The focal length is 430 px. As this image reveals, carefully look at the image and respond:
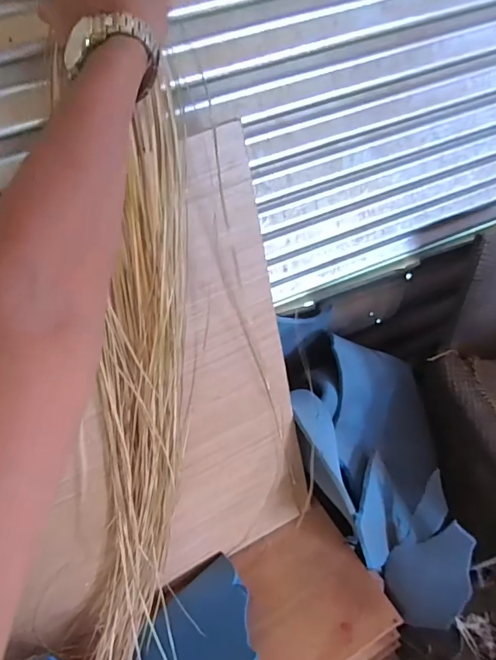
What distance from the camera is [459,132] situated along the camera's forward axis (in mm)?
894

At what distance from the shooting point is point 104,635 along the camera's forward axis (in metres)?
0.839

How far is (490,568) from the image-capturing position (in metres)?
1.315

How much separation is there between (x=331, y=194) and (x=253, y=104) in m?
0.262

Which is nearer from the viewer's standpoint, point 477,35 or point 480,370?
point 477,35

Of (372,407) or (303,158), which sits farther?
(372,407)

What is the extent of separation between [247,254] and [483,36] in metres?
0.526

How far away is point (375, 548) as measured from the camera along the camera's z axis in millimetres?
934

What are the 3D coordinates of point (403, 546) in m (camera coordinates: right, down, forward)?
(0.353, 0.500, 0.995)

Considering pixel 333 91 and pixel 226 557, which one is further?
pixel 226 557

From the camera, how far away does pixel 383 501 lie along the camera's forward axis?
1.011 m

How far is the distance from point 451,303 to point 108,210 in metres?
1.132

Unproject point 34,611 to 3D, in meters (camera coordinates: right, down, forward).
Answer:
(-0.429, 0.567, 0.795)

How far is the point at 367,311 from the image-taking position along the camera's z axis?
47.30 inches

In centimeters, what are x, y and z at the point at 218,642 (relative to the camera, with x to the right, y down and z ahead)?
(-6.6, 68.0, 88.9)

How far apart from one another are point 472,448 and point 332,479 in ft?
1.287

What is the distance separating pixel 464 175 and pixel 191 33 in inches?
28.02

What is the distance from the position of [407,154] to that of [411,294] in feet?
1.499

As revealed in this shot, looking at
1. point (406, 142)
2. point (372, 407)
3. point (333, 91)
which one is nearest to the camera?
point (333, 91)

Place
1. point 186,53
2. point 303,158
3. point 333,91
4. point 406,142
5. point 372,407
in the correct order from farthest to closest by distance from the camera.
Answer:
point 372,407
point 406,142
point 303,158
point 333,91
point 186,53

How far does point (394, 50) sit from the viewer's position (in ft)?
2.287

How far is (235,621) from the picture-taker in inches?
36.16

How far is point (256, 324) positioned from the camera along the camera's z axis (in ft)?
2.408
